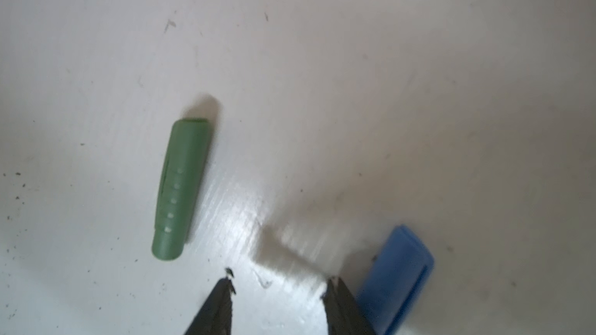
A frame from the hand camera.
Prompt: What is the Euclidean distance from the gripper fingertips to the blue pen cap? Round it.
Response: 4 centimeters.

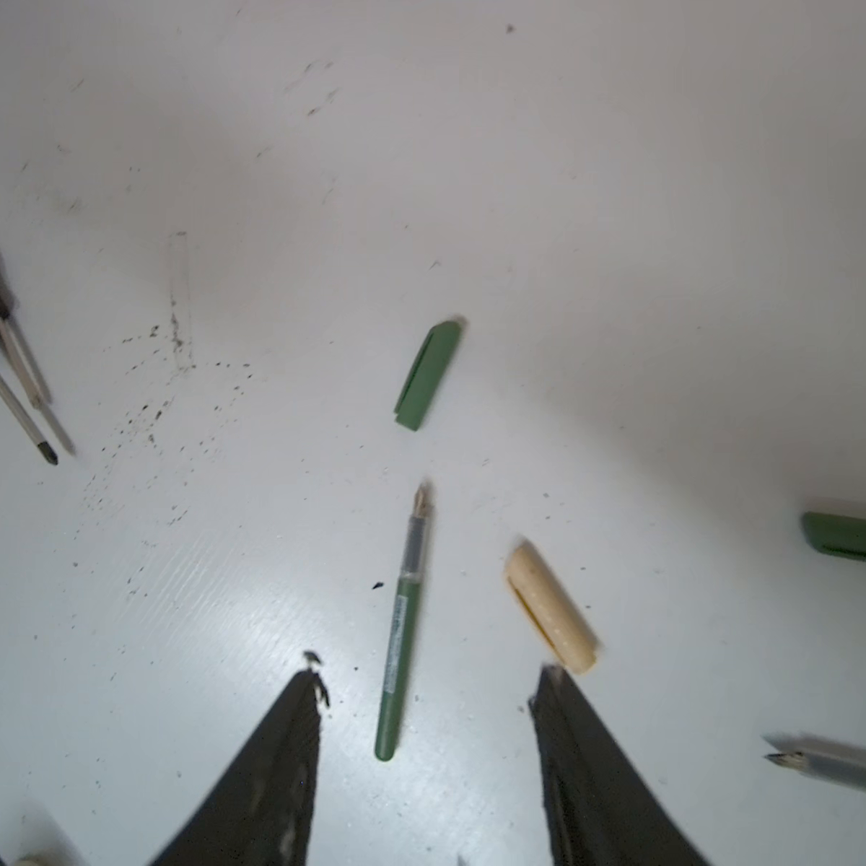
Prompt: What is the Euclidean distance from the gripper fingertips to the green pen at (410, 575)? Round it.
Response: 15 centimeters.

